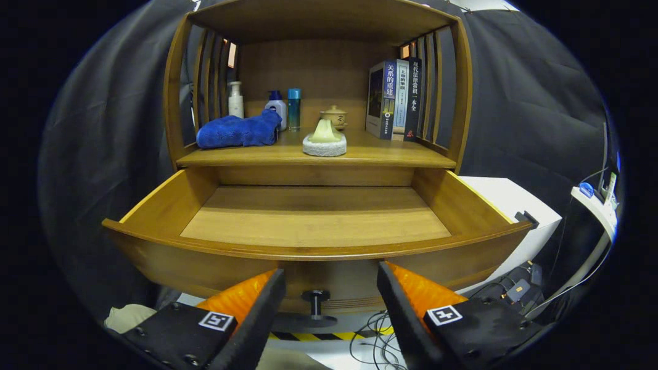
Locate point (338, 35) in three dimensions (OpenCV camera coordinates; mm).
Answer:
(29, -545, 449)

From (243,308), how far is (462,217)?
1.099 feet

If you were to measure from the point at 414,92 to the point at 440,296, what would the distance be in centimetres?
51.7

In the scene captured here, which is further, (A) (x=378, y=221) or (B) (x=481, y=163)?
(B) (x=481, y=163)

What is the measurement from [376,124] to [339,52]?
0.331 metres

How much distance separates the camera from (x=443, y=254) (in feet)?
0.462

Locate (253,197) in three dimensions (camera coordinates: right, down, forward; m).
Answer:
(-0.169, 0.033, 0.421)

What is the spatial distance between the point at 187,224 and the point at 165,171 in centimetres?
87.9

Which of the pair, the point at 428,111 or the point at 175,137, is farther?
the point at 428,111

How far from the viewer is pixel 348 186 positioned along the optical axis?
0.479m

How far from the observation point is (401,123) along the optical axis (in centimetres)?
47.7

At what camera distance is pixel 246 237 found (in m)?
0.304

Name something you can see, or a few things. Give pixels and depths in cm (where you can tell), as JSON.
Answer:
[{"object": "dark knob", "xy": [316, 296]}, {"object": "blue towel", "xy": [237, 131], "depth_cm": 36.9}, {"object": "countertop stand bottles", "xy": [278, 107]}, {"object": "wooden drawer", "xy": [316, 250]}, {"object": "white box", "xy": [514, 203]}, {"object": "small lidded pot", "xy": [334, 116]}]

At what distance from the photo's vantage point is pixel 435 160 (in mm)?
349

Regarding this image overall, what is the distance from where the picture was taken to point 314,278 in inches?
5.59

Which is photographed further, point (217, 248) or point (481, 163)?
point (481, 163)

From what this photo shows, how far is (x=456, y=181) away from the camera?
0.301m

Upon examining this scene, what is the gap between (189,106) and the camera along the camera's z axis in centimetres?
86.9
